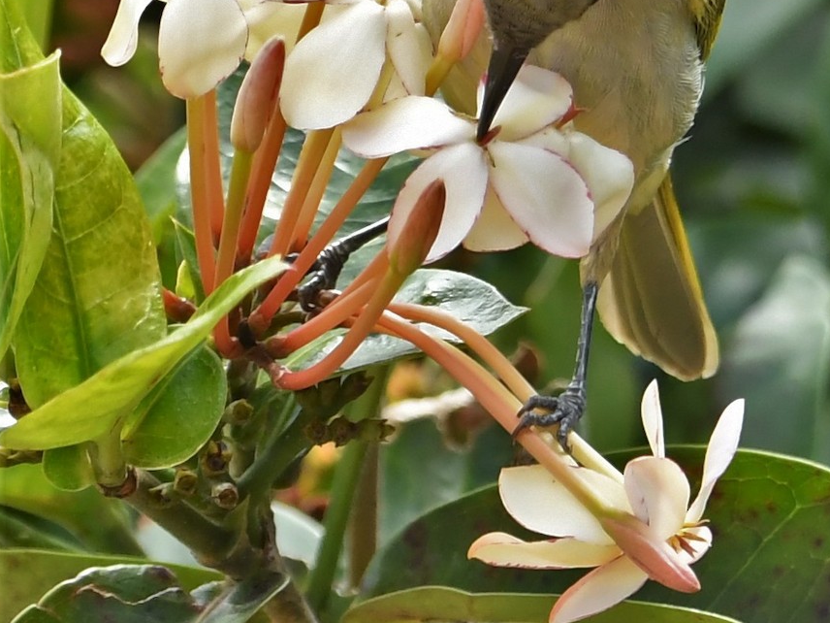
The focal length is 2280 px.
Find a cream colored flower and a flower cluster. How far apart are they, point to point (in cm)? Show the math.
Cream colored flower: pixel (616, 532), depth ≈ 31.9 cm
Flower cluster: pixel (375, 109), depth ≈ 33.0 cm
Gap in the image plane ≈ 6.8 cm
Depth gap = 33.0 - 31.9 = 1.1 cm
Straight-line distance = √(gap in the image plane² + depth gap²) = √(6.8² + 1.1²) = 6.9 cm
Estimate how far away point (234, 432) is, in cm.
33.8
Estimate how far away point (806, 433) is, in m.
0.471
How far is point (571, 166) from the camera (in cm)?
32.8
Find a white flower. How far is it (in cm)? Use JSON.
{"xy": [501, 170], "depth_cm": 32.5}
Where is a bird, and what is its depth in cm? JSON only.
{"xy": [595, 16], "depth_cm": 43.4}
